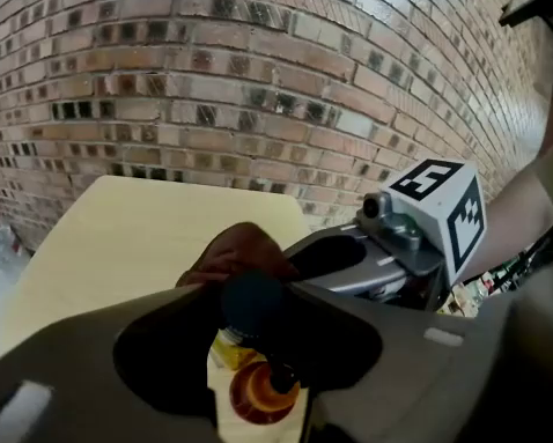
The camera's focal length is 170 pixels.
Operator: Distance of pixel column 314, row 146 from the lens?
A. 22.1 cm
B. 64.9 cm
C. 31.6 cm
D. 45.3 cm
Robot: D
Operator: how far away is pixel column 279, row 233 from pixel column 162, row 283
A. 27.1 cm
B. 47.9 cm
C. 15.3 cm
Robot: A
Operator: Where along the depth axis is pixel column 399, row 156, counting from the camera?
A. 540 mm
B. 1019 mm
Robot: A
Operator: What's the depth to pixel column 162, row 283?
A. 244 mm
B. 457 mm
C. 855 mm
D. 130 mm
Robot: A
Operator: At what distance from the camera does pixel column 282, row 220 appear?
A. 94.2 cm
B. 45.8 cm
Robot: B
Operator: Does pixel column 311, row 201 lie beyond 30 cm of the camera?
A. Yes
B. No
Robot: A
